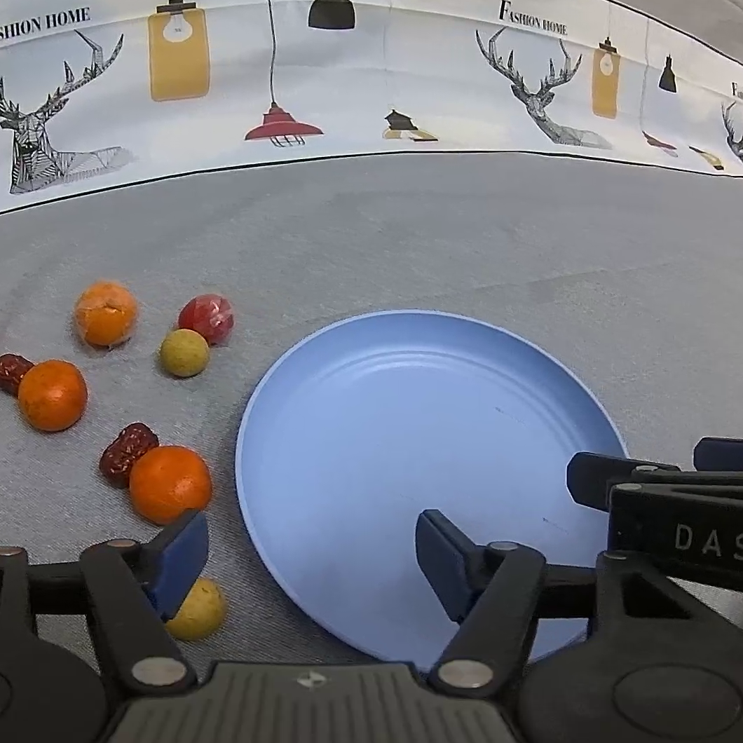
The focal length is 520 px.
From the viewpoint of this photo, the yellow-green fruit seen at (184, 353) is 27.7 cm away.
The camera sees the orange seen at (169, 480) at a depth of 21.8 cm.
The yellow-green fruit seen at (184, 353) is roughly 2.8 cm across.
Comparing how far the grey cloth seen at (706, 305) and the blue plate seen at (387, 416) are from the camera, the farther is the grey cloth.
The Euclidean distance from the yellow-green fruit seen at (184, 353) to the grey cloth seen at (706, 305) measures 44.5 cm.
